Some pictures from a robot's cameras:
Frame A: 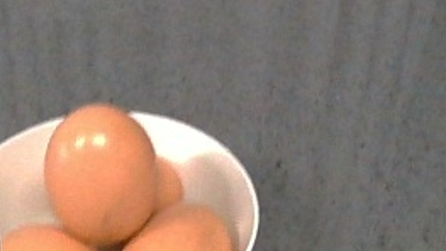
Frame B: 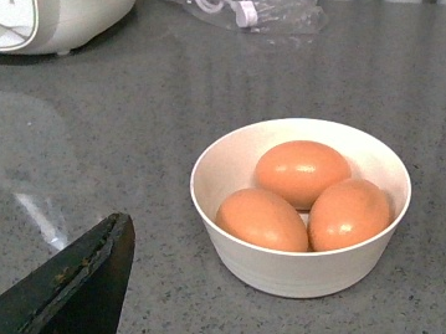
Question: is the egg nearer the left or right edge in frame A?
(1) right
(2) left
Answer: (2)

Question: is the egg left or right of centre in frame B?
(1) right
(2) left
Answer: (1)

